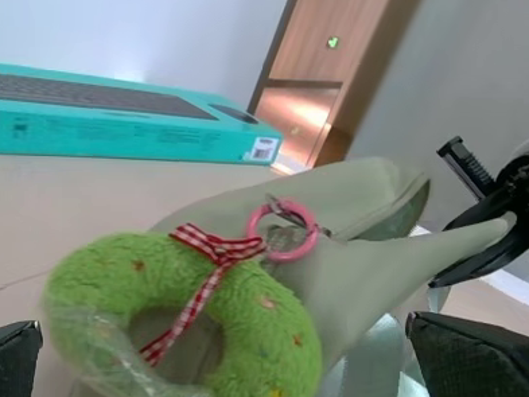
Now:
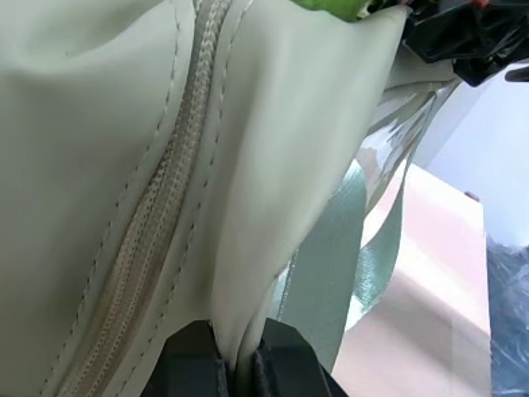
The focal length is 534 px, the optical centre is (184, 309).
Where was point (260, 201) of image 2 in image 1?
[336, 344]
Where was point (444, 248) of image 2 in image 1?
out of view
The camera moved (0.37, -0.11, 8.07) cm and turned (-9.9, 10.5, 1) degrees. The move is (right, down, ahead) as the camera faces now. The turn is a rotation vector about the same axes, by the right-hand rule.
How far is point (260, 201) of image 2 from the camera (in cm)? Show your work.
Same point in image 1: (336, 344)
Lens distortion: small
Corrected for the turn = (336, 344) rotated by (9.9, -10.5, -1) degrees = (234, 250)
Disparity in y = 250 - 201 = 49 px
Pixels from centre = 250 - 309 = -59 px
Depth = (focal length * move down - pixels from centre * move ahead) / disparity = (534 * (-0.11) - (-59) * 8.07) / 49 = (-58.74 - (-476.13)) / 49 = 417.39 / 49 = 8.5 cm
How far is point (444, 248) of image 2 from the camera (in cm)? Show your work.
Same point in image 1: out of view, so can't triangulate
Depth by eye ~ 51.9 cm
